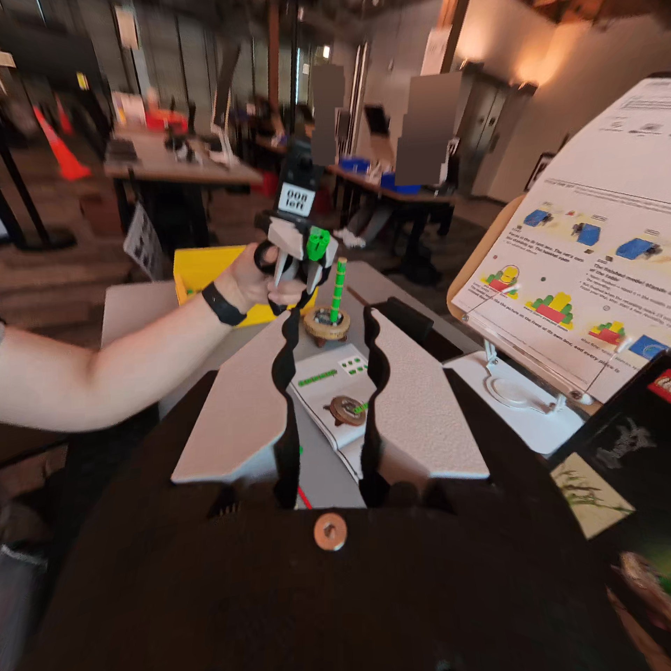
Taking pixel (534, 276) as the closer one, how much farther is pixel (99, 42)? Answer in meters. Roughly is fine. Answer: 4.5
distance camera pixel (546, 21)
Answer in meters. Roughly is fine. Answer: 5.0
Pixel (477, 13) or pixel (358, 644): which one is farther away from the camera? Answer: pixel (477, 13)
the depth at pixel (363, 217)? Answer in meters. Roughly is fine. Answer: 3.1
Depth reading at pixel (455, 268)? Answer in meters. Roughly is fine. Answer: 3.1
Estimate how far pixel (477, 13) lies from pixel (455, 268) in the physical scene. Answer in meters. Roughly is fine. Answer: 4.8
Based on this photo, what's the distance between pixel (99, 42) and pixel (363, 217)? Answer in meters. Roughly is fine. Answer: 6.2
